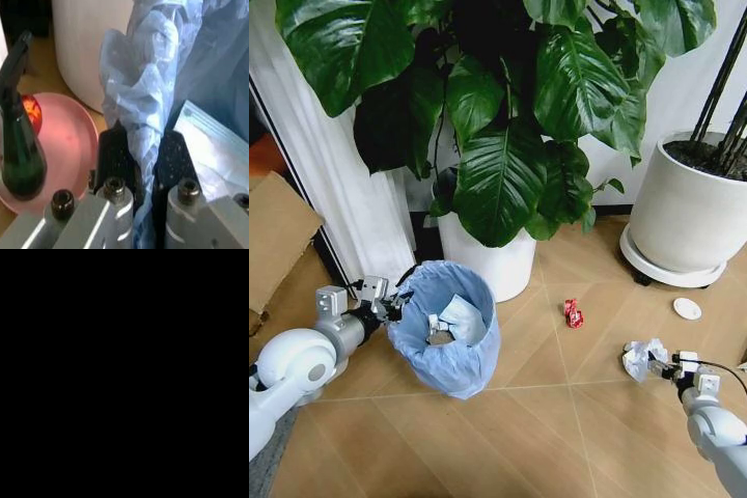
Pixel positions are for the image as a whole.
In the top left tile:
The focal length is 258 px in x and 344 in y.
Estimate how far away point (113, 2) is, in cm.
40.9
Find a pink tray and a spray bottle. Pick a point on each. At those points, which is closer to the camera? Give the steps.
Pink tray: at (70, 155), depth ≈ 52.1 cm
Spray bottle: at (17, 147), depth ≈ 39.5 cm
Compare the depths: 39.5 < 52.1
Closer: spray bottle
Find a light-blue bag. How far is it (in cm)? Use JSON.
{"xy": [244, 51], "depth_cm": 20.9}
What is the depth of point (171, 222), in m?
0.095
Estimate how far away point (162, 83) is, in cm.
11.6
